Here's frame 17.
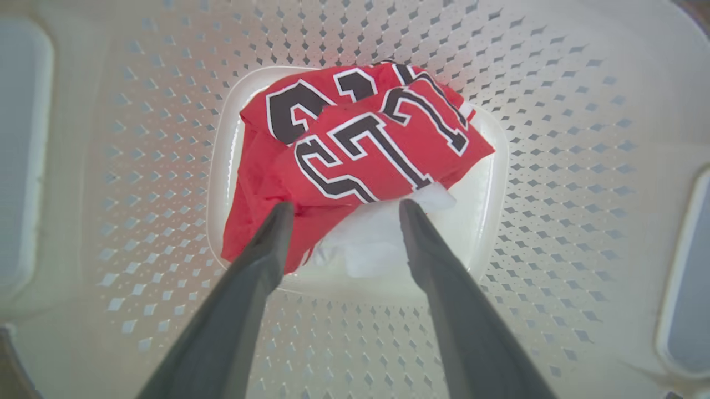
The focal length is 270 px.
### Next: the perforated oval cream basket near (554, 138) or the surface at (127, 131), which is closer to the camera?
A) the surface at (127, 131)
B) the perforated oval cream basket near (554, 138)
A

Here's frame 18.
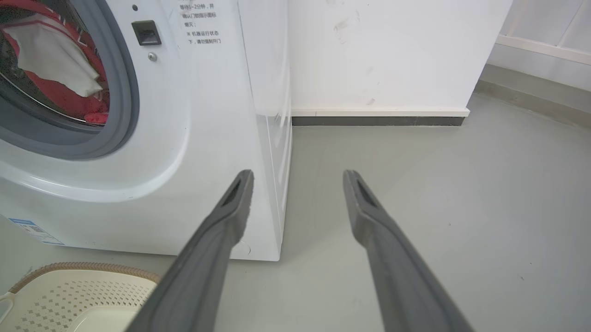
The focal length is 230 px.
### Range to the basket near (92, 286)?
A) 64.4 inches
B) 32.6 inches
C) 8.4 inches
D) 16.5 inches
D

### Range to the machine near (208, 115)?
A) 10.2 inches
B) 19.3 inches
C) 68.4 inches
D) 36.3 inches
A

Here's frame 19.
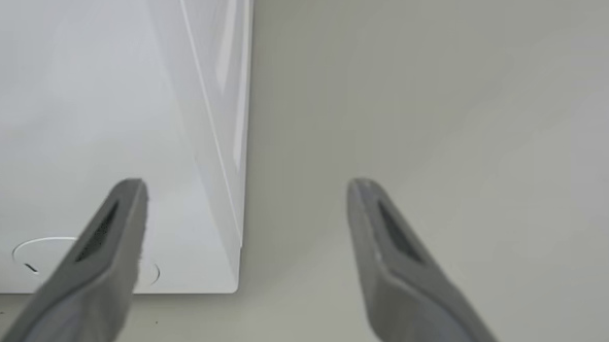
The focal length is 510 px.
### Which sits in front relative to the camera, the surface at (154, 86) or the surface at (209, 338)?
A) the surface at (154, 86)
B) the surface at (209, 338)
A

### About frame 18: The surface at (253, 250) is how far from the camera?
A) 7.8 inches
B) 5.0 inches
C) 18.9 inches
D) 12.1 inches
C

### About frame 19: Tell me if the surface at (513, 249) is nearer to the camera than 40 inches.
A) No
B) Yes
B

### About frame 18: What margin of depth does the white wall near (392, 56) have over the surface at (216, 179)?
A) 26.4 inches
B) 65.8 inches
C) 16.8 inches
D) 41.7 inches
C

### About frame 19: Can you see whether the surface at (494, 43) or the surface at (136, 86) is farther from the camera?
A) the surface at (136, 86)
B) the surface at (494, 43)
B

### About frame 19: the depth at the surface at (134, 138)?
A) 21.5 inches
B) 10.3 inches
B

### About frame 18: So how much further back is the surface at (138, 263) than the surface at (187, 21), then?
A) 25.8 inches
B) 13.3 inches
B

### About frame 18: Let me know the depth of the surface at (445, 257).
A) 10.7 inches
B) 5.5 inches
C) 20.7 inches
C

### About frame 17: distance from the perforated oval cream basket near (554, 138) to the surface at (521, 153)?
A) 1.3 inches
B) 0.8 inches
A

